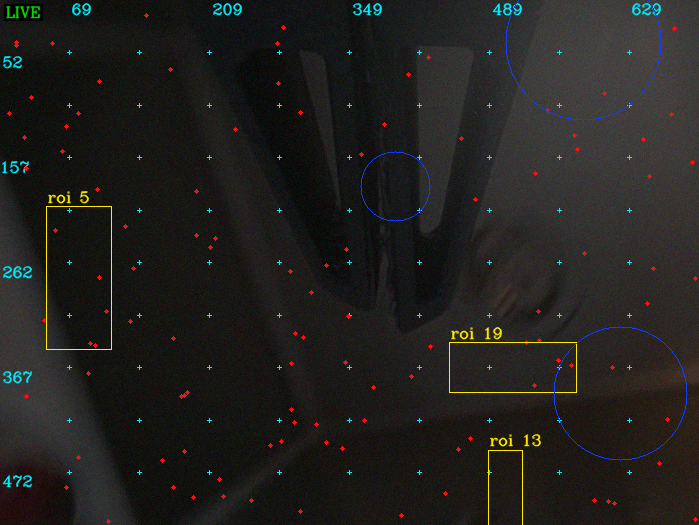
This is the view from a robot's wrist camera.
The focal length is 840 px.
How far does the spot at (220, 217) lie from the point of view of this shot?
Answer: From where the picture was taken, the spot at (220, 217) is about 71.7 cm away.
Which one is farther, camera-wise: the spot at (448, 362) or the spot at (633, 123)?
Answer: Ranking the spot at (448, 362) and the spot at (633, 123) by depth, the farther comes out as the spot at (448, 362).
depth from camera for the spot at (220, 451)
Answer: The z-distance from the camera to the spot at (220, 451) is 67.7 cm.
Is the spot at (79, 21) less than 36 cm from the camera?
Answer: Nope.
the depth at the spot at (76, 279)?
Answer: From where the picture was taken, the spot at (76, 279) is about 62.0 cm away.
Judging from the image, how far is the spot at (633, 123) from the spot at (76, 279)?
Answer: The spot at (633, 123) and the spot at (76, 279) are 39.5 cm apart.
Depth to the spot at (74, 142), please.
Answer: The spot at (74, 142) sits 63.6 cm from the camera.
